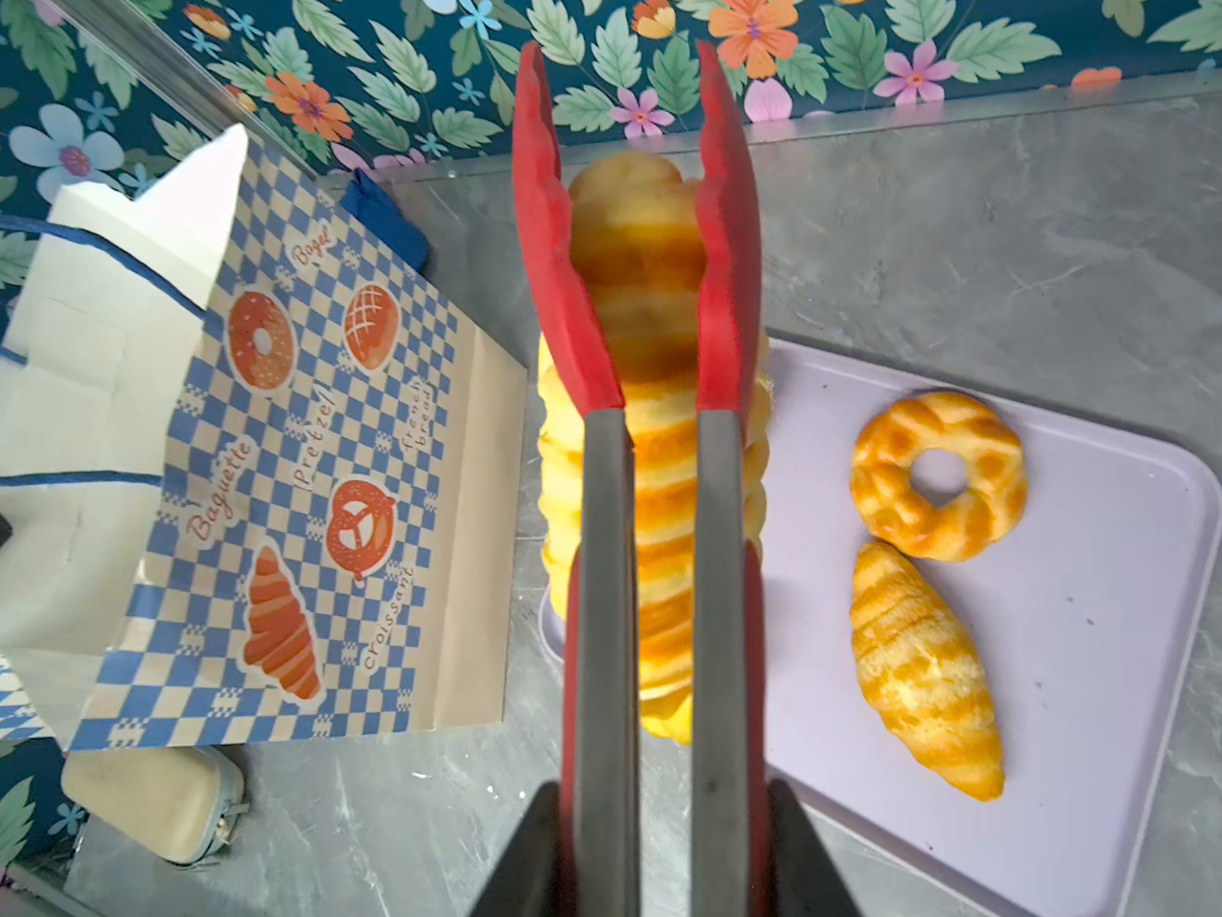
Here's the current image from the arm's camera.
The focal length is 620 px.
Measured in 3D, the distance from the checkered paper bag at pixel (278, 597) to the glossy golden-yellow toy pastry at pixel (924, 681) is 13 inches.
